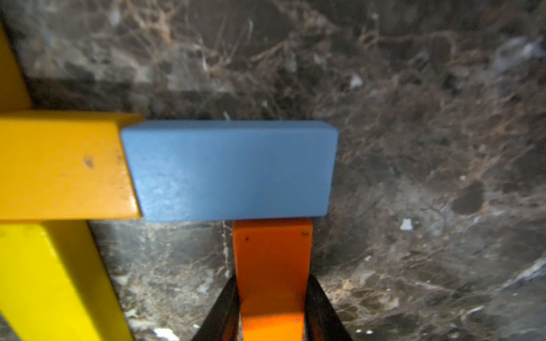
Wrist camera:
[INFO] tool-frame move to the short blue block near (x=209, y=169): left: 2 cm / up: 6 cm / back: 1 cm
[INFO] tool-frame move to the orange block near (x=272, y=243): right: 0 cm / up: 3 cm / back: 1 cm
